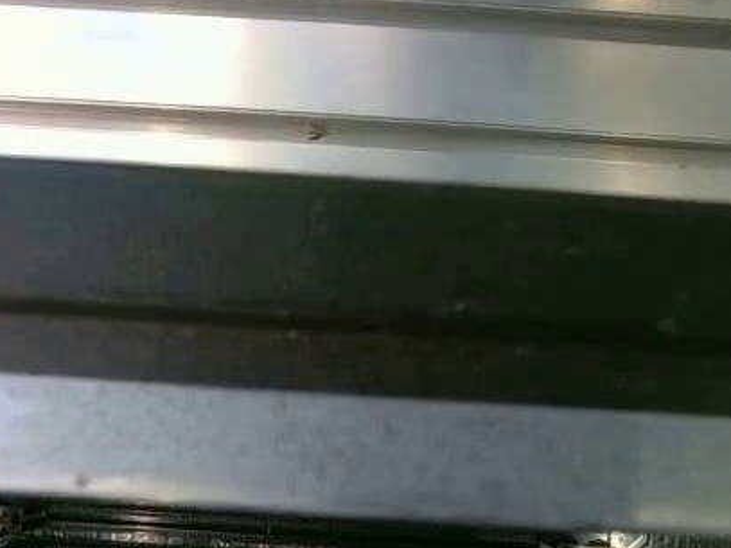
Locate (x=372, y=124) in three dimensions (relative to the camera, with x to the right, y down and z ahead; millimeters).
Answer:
(2, -47, 231)

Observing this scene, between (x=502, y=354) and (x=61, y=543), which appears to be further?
(x=61, y=543)

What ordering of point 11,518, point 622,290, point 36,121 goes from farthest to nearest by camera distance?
point 36,121
point 11,518
point 622,290

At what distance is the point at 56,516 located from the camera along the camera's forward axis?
0.176 meters

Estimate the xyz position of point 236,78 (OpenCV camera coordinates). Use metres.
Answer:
(-0.041, -0.061, 0.230)

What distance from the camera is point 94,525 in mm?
176

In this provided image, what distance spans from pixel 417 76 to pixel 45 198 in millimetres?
205

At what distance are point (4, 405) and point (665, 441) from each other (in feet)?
0.121

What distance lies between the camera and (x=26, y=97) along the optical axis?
0.224 m

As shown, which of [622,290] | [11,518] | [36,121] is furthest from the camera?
[36,121]

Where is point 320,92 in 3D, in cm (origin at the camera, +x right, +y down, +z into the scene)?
(-1.4, -5.7, 23.0)

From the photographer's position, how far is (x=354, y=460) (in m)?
0.039

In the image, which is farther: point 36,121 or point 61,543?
point 36,121

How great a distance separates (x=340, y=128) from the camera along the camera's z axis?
0.231 m

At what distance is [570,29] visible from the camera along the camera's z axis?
9.32 inches

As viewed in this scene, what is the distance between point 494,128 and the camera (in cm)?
22.9

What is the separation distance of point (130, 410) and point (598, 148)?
0.216 meters

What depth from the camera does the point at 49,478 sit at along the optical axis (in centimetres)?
3.8

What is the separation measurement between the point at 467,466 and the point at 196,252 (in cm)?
1.9

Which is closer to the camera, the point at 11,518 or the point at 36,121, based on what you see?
the point at 11,518

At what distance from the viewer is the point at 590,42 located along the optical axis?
23.6cm

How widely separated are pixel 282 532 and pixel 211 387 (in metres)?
0.152

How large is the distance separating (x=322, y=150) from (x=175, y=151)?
4.6cm
